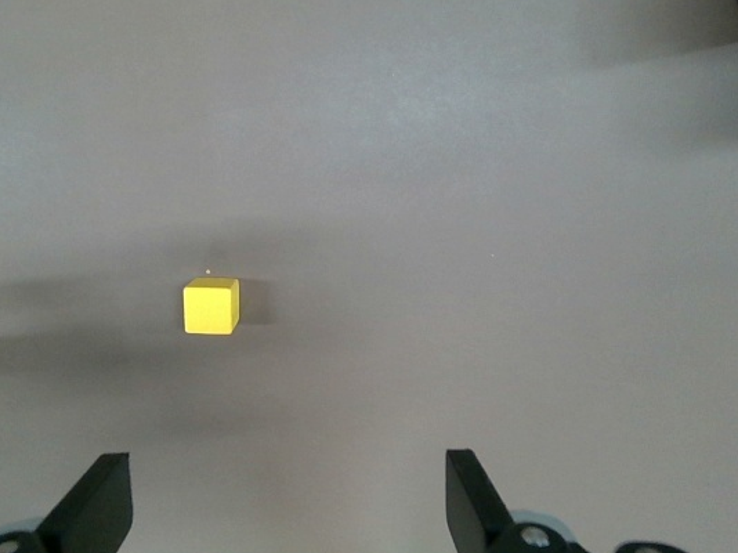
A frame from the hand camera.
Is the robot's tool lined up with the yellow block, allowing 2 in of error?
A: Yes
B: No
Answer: B
